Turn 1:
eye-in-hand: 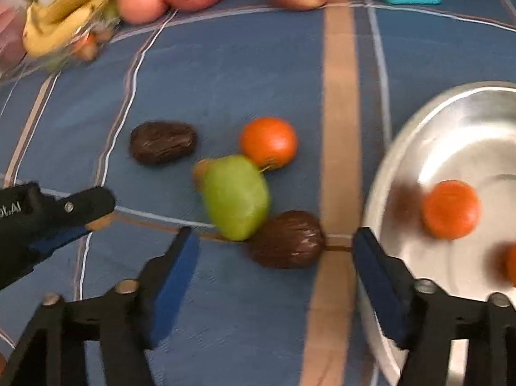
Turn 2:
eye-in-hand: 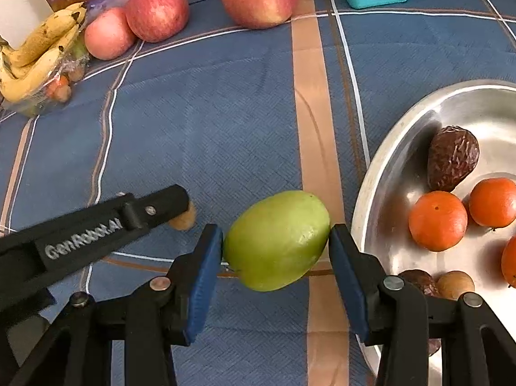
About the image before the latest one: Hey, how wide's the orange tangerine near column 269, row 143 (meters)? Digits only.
0.036

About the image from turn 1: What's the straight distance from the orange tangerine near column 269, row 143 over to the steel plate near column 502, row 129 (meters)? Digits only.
0.175

